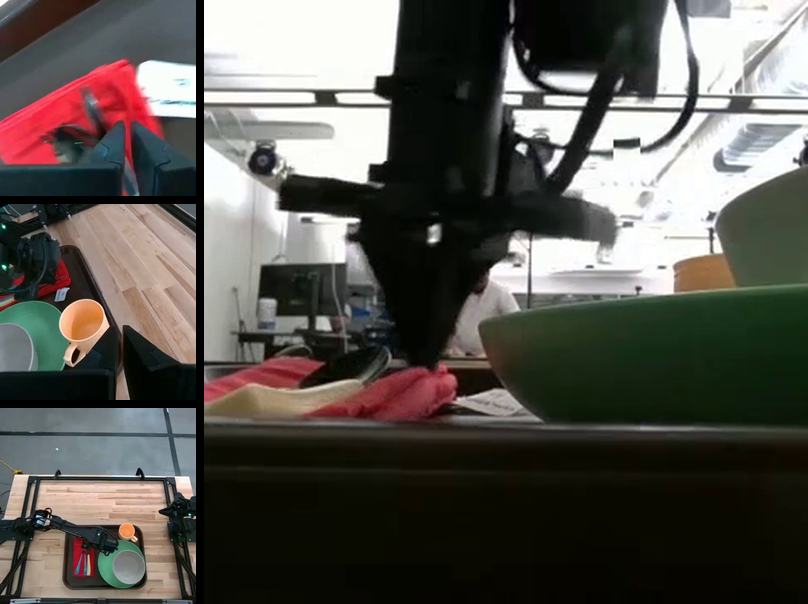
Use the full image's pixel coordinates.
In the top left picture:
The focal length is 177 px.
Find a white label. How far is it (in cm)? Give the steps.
Position in the image: (181, 89)
Edge pixels: (177, 117), (182, 63)
Size in pixels = √((182 - 177)² + (117 - 63)²) = 54 px
True size ≈ 3.7 cm
Distance from the camera = focal length · true size / size in pixels = 177 · 3.7 / 54 = 12.1 cm
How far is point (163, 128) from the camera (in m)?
0.13
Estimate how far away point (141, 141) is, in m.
0.08
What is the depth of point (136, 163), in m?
0.09
